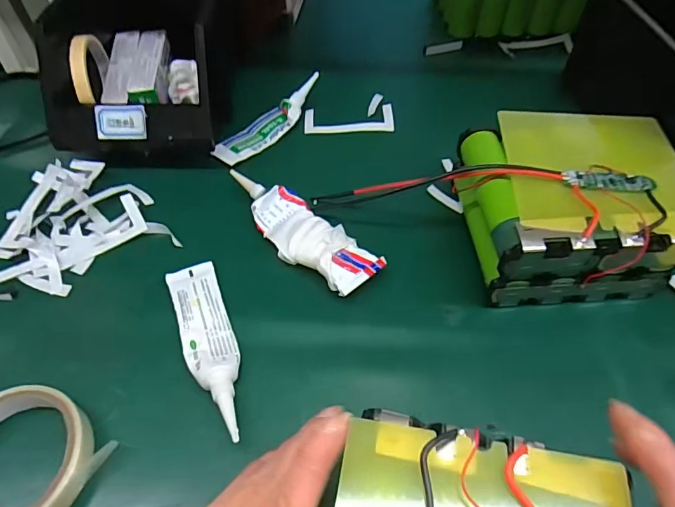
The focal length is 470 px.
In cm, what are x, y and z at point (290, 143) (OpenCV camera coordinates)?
(-5.1, -11.8, 49.7)

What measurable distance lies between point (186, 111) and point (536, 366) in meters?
0.43

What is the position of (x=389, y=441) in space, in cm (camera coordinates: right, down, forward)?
(2.6, 9.5, 23.6)

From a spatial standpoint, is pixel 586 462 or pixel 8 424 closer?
pixel 586 462

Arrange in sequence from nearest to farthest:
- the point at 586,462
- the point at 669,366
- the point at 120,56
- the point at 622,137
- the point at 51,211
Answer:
the point at 586,462, the point at 669,366, the point at 622,137, the point at 51,211, the point at 120,56

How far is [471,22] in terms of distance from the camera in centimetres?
59.3

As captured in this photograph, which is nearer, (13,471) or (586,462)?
(586,462)

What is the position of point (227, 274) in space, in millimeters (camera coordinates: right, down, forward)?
(-93, 17, 391)

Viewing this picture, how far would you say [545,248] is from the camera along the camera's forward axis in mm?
315

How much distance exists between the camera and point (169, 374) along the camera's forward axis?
1.085 feet

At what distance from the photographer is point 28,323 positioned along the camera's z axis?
365 millimetres

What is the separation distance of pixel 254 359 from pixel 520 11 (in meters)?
0.53

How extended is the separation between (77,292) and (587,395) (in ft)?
1.31

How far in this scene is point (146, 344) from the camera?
34.9 cm

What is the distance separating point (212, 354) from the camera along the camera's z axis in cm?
33.6

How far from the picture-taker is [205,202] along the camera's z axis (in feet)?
1.49

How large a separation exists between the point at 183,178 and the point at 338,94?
0.20 meters

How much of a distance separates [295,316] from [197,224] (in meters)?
0.14

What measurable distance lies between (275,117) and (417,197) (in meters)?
0.19

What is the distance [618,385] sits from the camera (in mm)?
330

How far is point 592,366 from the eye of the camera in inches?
13.42

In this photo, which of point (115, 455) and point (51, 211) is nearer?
point (115, 455)

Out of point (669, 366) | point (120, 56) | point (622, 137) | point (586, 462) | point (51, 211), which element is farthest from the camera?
point (120, 56)
